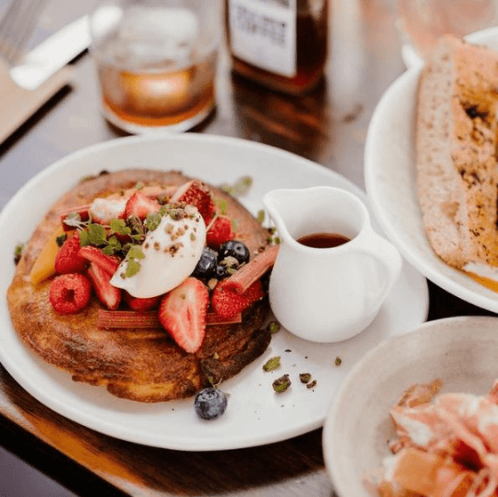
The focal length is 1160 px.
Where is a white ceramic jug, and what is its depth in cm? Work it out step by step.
Pixel: (331, 270)
Endpoints: (313, 188), (341, 340)
Apparent size = sqrt((341 - 313)^2 + (340 - 188)^2) = 155 px
Real size ≈ 8.0 cm
Distance from the camera = focal length * real size / apparent size = 1160 * 8.0 / 155 = 59.9 cm
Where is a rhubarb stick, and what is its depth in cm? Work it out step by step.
Pixel: (148, 319)
Endpoints: (97, 319), (241, 319)
Apparent size = 241 - 97 = 144 px
Real size ≈ 7.4 cm
Distance from the camera = focal length * real size / apparent size = 1160 * 7.4 / 144 = 59.6 cm
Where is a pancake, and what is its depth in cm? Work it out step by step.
Pixel: (133, 347)
Endpoints: (12, 281), (263, 350)
Apparent size = sqrt((263 - 12)^2 + (350 - 281)^2) = 260 px
Real size ≈ 13.4 cm
Distance from the camera = focal length * real size / apparent size = 1160 * 13.4 / 260 = 59.8 cm
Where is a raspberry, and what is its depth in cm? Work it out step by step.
Pixel: (69, 292)
Endpoints: (53, 308), (86, 277)
Apparent size = sqrt((86 - 53)^2 + (308 - 277)^2) = 45 px
Real size ≈ 2.3 cm
Distance from the camera = focal length * real size / apparent size = 1160 * 2.3 / 45 = 59.3 cm
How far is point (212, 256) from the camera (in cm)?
61.1
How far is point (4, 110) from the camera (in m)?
0.759
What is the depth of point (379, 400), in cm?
56.2
